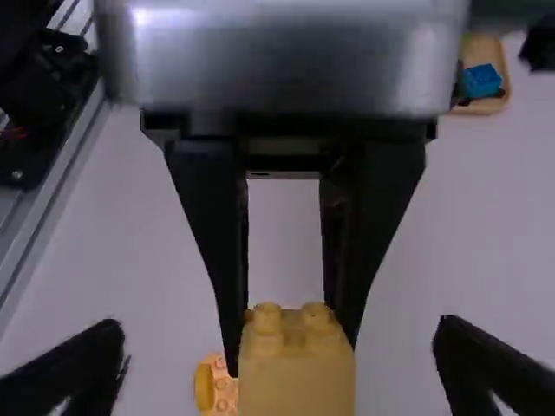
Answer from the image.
the pale yellow block at 297,366 lateral displacement = 0.4 cm to the right.
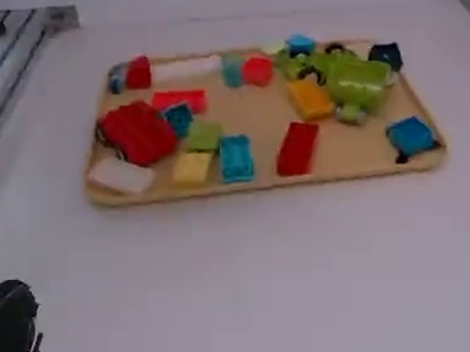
the pale yellow block at 191,165 lateral displacement = 8.2 cm to the left.
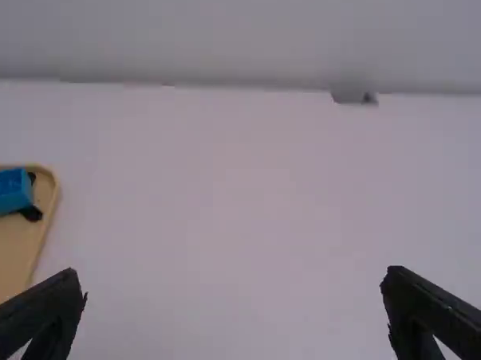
the blue block at 6,189 lateral displacement = 19.4 cm to the left.
